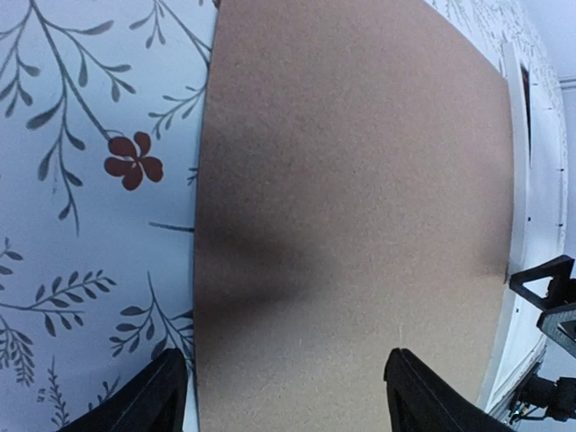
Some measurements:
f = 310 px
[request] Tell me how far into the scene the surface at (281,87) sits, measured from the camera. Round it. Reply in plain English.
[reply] The surface at (281,87) appears at a camera distance of 4 inches.
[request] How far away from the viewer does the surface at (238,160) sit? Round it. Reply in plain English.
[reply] The distance from the camera to the surface at (238,160) is 4 inches.
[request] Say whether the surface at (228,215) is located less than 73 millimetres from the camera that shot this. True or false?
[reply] false
